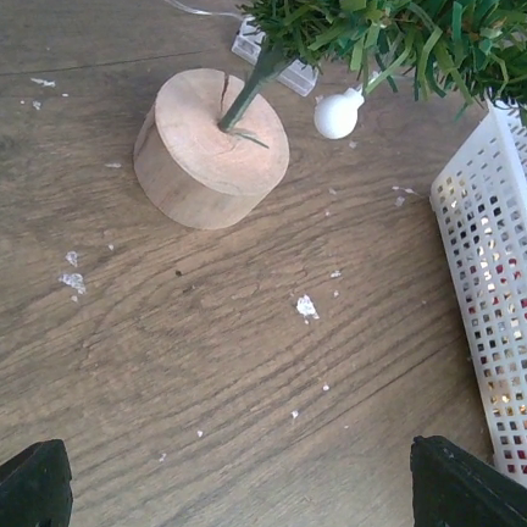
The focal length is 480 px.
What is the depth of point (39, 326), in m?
0.26
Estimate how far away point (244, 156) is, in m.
0.30
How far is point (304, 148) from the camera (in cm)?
40.2
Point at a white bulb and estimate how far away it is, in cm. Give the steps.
Position in the image: (336, 112)
Endpoints: (315, 124), (358, 108)
Span in pixels = √((358 - 315)² + (124 - 108)²) = 46 px
Real span ≈ 1.6 cm
Distance = focal length × real span / span in pixels = 480 × 1.6 / 46 = 16.7 cm
